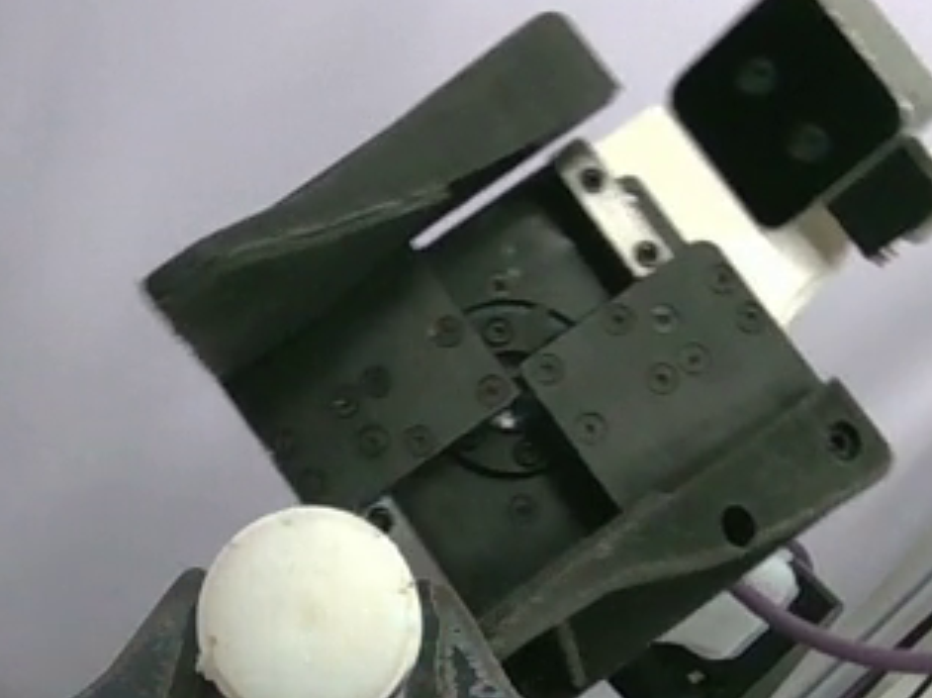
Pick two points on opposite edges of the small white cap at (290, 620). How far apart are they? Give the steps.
Real size ≈ 1.9 cm
Edge pixels: (197, 620), (419, 620)
Size in pixels = 419 - 197 = 222 px
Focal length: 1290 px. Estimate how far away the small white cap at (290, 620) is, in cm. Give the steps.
Distance from the camera = focal length × real size / size in pixels = 1290 × 1.9 / 222 = 11.0 cm
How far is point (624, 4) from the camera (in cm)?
75.6
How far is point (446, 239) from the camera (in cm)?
27.3
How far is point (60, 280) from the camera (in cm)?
78.9
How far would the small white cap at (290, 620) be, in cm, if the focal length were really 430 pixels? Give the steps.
Distance from the camera = focal length × real size / size in pixels = 430 × 1.9 / 222 = 3.7 cm
